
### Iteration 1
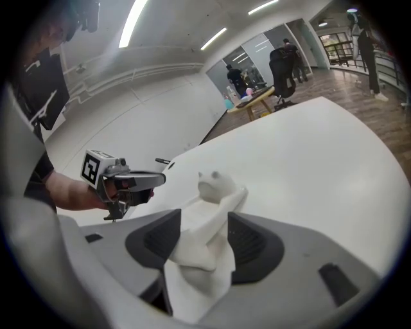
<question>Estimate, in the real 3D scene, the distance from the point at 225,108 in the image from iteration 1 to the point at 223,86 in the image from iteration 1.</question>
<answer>1.14m</answer>
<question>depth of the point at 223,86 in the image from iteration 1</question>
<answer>4.10m</answer>

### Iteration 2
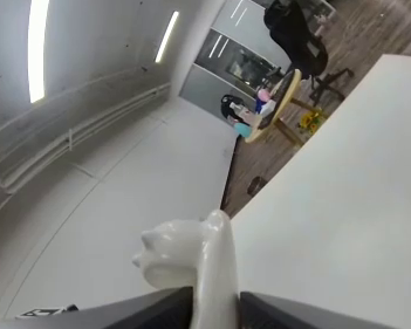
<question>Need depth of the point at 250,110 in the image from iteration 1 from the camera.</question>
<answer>0.89m</answer>
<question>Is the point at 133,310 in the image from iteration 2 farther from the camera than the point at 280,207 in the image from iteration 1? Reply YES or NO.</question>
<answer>NO</answer>
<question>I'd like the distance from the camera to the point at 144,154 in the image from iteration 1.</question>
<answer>2.10m</answer>
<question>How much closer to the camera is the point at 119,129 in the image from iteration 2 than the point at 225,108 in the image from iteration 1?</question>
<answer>1.09m</answer>
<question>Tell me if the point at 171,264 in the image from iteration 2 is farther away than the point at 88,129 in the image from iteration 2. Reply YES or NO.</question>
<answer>NO</answer>
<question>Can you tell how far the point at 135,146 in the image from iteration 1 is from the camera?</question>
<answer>1.97m</answer>
